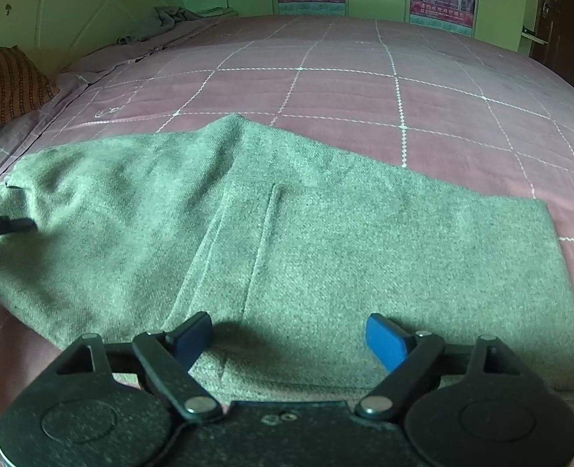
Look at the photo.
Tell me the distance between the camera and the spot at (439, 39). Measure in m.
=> 0.700 m
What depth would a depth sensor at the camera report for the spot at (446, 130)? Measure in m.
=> 0.295 m
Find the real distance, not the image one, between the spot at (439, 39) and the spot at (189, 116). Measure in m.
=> 0.839 m
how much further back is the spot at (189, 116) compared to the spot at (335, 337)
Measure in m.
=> 0.204 m
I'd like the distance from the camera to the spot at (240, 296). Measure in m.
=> 0.164 m
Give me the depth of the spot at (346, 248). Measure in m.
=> 0.181 m
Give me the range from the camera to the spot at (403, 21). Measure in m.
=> 1.252 m
